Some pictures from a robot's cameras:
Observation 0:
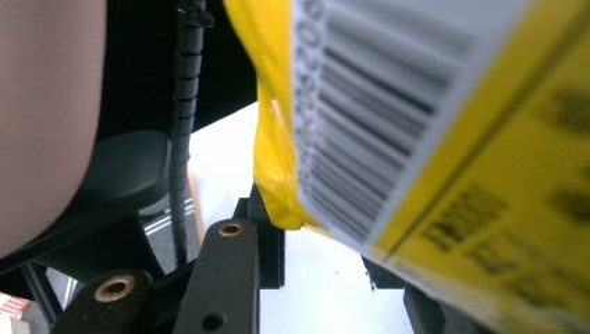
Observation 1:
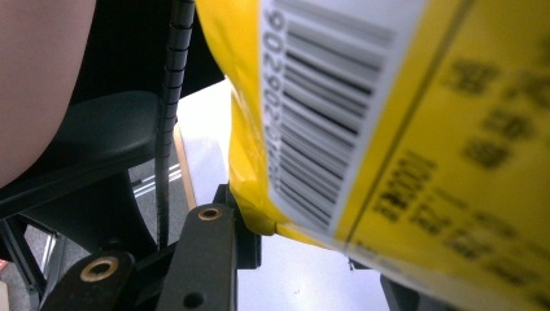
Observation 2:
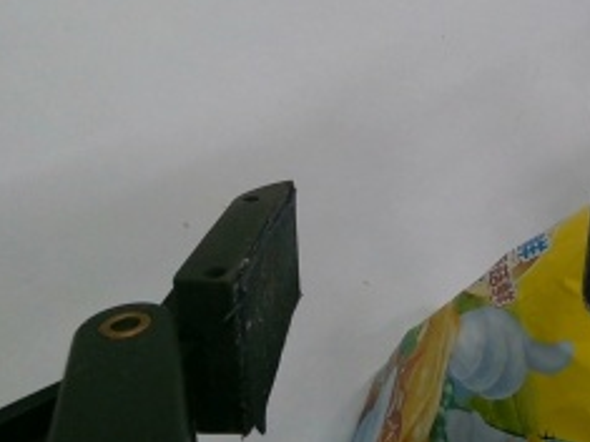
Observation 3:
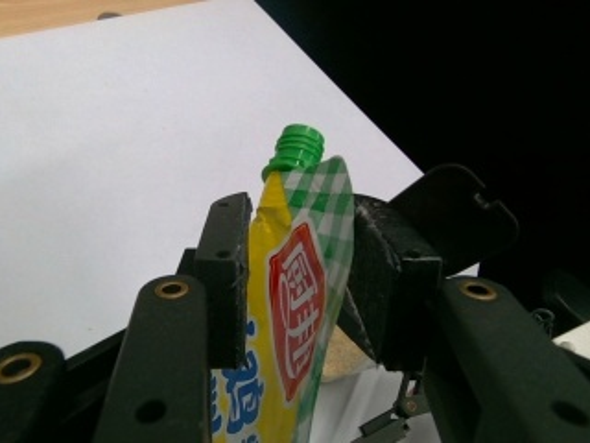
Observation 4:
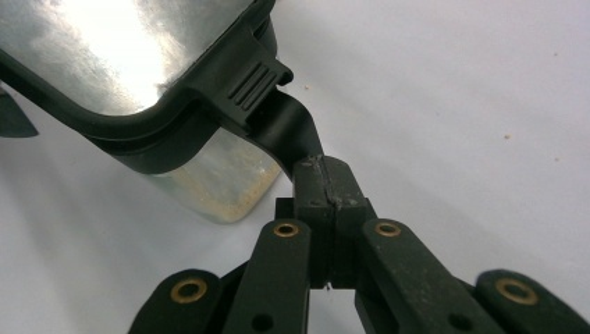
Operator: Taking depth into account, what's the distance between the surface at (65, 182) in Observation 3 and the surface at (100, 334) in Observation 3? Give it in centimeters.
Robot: 11.3 cm.
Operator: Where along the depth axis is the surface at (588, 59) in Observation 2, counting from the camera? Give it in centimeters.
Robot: 39.7 cm.
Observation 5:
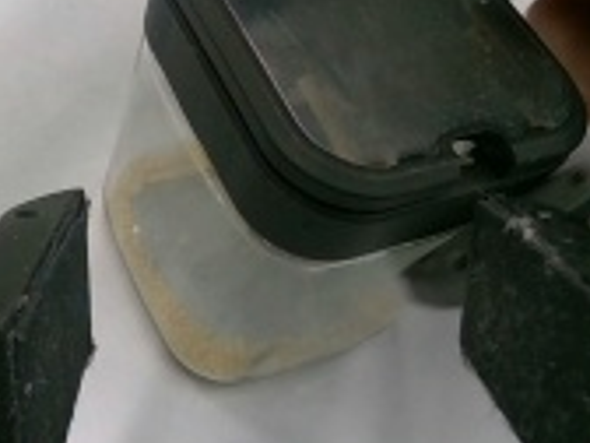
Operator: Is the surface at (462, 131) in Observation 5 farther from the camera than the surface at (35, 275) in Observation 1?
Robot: Nope.
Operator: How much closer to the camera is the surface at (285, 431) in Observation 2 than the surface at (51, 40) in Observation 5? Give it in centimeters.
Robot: 3.6 cm.
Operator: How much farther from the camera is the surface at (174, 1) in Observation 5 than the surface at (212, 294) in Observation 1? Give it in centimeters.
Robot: 8.9 cm.
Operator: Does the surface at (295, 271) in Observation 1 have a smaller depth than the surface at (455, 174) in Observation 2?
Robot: Yep.
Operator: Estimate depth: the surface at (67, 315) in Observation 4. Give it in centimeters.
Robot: 15.2 cm.
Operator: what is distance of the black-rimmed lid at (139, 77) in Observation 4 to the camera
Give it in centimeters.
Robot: 9.0 cm.
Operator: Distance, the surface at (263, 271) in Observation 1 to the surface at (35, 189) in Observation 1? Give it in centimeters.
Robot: 17.0 cm.
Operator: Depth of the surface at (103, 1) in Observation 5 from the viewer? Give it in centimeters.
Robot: 25.2 cm.
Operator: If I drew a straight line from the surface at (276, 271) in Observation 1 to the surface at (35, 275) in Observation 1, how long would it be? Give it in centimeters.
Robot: 114.8 cm.
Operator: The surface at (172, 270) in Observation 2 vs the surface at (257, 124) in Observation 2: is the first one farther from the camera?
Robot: Nope.
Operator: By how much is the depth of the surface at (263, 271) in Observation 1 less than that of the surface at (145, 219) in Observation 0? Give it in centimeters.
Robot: 102.3 cm.
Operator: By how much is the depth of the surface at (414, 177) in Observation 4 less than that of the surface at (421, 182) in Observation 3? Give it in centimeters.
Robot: 13.9 cm.
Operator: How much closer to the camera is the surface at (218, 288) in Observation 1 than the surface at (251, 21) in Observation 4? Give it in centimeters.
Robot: 4.1 cm.
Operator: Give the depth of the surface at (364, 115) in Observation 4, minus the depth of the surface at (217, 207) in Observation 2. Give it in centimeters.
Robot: -5.8 cm.
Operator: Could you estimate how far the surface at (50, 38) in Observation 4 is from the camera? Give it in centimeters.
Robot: 8.8 cm.
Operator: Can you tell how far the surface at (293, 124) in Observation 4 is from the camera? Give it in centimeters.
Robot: 8.5 cm.
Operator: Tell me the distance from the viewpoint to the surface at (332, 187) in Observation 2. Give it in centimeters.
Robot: 25.5 cm.
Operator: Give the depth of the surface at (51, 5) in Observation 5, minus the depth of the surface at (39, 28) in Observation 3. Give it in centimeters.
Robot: -10.3 cm.
